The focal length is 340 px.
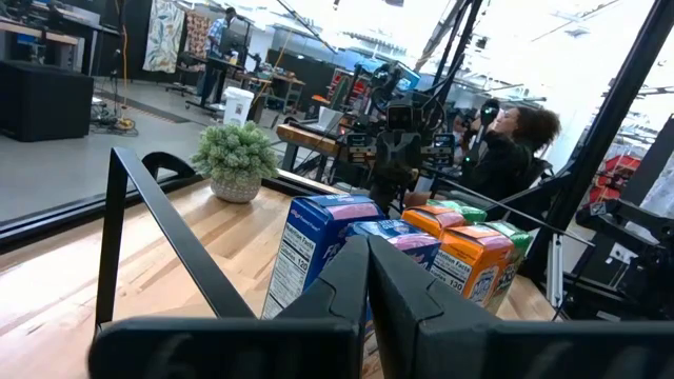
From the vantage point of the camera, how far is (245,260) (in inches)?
18.72

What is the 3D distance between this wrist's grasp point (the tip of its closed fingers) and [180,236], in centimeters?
8.0

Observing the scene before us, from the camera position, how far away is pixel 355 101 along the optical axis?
7.122 ft

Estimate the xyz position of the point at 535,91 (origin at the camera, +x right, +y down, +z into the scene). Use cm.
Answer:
(261.5, -135.0, 450.3)

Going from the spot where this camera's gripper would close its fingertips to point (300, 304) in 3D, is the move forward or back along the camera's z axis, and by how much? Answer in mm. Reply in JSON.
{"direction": "back", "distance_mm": 47}

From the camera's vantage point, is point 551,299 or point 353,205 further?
point 551,299

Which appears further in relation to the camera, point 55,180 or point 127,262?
point 55,180

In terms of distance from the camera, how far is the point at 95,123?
12.146ft

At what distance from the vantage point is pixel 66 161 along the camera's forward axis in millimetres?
2711

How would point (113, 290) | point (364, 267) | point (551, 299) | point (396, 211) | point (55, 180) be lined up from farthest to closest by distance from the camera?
1. point (55, 180)
2. point (396, 211)
3. point (551, 299)
4. point (113, 290)
5. point (364, 267)

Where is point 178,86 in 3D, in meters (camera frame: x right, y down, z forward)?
(-2.846, -1.873, 6.013)

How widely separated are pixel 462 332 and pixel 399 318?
0.027 m

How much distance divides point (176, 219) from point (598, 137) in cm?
77.7

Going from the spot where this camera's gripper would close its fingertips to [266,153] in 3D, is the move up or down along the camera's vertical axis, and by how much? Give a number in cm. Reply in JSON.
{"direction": "up", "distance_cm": 9.2}

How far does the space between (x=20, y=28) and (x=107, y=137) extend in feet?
3.570

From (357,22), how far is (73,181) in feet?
13.314

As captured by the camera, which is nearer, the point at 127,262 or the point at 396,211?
the point at 127,262

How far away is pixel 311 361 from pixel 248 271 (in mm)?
441

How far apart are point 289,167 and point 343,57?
3.568m

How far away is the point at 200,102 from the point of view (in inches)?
232.01

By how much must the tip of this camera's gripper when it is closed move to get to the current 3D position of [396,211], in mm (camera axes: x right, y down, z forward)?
(123, 24, 684)

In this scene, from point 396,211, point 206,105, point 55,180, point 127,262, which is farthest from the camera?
point 206,105

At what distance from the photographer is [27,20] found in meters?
2.997

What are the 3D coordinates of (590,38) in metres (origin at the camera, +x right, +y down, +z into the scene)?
(3.079, -1.888, 4.132)

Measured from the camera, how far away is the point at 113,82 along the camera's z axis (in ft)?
15.434

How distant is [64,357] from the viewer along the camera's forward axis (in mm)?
266

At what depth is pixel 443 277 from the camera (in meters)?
0.294
